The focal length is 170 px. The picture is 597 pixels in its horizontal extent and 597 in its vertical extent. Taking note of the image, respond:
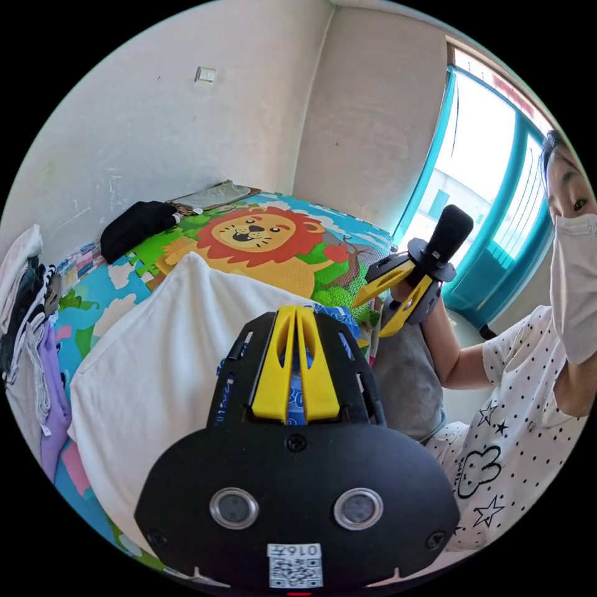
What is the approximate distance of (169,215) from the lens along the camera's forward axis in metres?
0.55

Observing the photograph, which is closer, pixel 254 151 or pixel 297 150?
pixel 254 151

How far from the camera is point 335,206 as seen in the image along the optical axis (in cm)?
185.6

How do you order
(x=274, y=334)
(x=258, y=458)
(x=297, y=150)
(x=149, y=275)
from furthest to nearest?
1. (x=297, y=150)
2. (x=149, y=275)
3. (x=274, y=334)
4. (x=258, y=458)

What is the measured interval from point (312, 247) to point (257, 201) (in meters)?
0.55

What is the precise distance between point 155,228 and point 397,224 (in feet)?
7.03

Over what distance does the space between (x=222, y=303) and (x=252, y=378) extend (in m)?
0.24

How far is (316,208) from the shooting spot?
87.7 centimetres

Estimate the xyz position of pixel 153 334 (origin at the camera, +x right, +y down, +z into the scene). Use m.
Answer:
(-0.234, 0.046, 0.215)

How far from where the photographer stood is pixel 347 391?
0.07m

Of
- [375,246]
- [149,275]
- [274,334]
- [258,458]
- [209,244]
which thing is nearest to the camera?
[258,458]

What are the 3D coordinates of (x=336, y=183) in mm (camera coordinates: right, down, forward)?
(377, -1356, 1675)

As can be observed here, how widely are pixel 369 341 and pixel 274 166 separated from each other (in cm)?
186.1

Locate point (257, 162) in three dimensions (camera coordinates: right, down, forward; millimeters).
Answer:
(-403, -1261, 1226)

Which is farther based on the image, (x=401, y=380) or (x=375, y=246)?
(x=375, y=246)

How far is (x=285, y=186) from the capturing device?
1.77m

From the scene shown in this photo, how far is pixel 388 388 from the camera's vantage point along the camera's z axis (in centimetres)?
43.0

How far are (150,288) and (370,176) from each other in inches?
80.51

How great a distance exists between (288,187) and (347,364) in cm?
228.4

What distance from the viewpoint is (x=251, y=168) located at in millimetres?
1225

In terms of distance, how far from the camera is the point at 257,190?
976 millimetres

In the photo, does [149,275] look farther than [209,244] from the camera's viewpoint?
No

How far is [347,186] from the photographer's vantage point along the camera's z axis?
5.405ft
